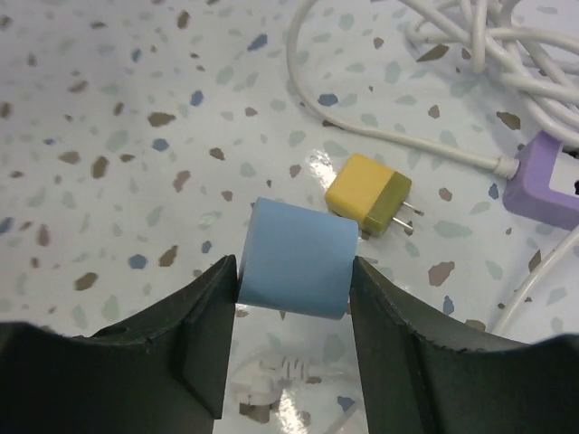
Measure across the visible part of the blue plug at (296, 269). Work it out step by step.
Real span ≈ 4.0 cm
Edges: (289, 311), (307, 209)
Span in the image = sqrt((307 - 289)^2 + (311 - 209)^2) = 104 px
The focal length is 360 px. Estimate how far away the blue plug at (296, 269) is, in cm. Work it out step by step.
Distance = focal length * real span / span in the image = 360 * 4.0 / 104 = 13.8 cm
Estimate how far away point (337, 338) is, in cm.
23.3
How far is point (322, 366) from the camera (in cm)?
23.0
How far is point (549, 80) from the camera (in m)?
0.24
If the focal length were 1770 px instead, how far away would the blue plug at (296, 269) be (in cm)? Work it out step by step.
Distance = focal length * real span / span in the image = 1770 * 4.0 / 104 = 68.1 cm
